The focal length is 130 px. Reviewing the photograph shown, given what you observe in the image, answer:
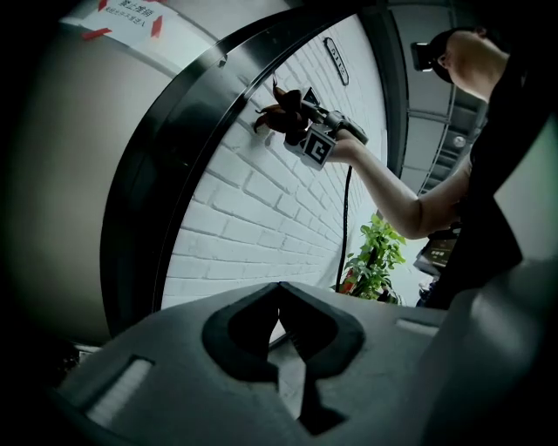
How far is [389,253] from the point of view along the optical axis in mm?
1058

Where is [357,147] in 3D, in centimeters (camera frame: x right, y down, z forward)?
(14.8, -14.2, 21.1)

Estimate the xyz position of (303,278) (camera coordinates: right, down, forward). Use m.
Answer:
(0.151, 0.357, 0.780)

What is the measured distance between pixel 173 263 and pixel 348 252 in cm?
173.4

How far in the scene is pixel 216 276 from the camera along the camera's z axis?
0.331 m

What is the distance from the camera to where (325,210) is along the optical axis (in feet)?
2.207

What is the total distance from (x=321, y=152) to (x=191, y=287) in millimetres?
432

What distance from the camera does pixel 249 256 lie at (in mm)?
396

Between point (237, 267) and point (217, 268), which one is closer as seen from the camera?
point (217, 268)

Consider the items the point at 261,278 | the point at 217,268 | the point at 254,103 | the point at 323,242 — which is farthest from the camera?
the point at 323,242

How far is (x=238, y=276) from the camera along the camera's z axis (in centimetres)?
39.0

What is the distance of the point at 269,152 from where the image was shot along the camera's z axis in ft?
1.064

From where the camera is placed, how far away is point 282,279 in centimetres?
59.7

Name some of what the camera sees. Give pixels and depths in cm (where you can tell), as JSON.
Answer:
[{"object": "potted plant", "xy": [376, 257], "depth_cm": 116.5}, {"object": "hanging cable", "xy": [345, 218]}, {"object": "cloth", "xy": [281, 112], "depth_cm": 23.6}]

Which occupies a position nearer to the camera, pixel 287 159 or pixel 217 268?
pixel 217 268

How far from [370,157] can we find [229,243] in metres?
0.378

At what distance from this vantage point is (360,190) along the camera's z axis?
1.101m

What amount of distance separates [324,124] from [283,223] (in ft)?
1.065
